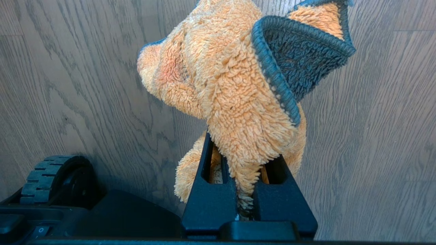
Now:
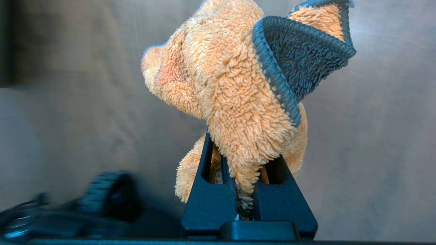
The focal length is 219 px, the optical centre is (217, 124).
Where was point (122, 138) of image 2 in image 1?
[71, 116]
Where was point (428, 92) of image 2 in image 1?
[391, 47]
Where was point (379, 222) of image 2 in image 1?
[346, 180]
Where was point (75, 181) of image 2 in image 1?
[18, 171]
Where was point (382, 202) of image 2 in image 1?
[348, 161]
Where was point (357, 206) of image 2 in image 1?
[326, 168]
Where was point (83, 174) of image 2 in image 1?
[28, 162]
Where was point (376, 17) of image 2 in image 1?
out of view
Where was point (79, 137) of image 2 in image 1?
[16, 119]
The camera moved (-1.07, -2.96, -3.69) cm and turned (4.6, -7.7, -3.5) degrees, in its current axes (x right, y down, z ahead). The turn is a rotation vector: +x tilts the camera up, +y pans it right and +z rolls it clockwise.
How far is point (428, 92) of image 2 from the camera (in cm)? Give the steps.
Same point in image 1: (391, 47)
Lens distortion: too large to triangulate
Depth ≈ 37.0 cm
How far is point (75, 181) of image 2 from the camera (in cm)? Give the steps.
Same point in image 1: (18, 171)
Lens distortion: small
Corrected for the turn = (18, 171) rotated by (-4.6, 7.7, 3.5) degrees = (61, 173)
Disparity in x = 61 − 75 = -14 px
Pixels from centre = 61 − 217 = -156 px
Depth = (focal length × move right − pixels from centre × move ahead) / disparity = (219 × (-1.07) − (-156) × (-3.69)) / (-14) = (-234.33 − 575.64) / (-14) = -809.97 / (-14) = 57.9 cm
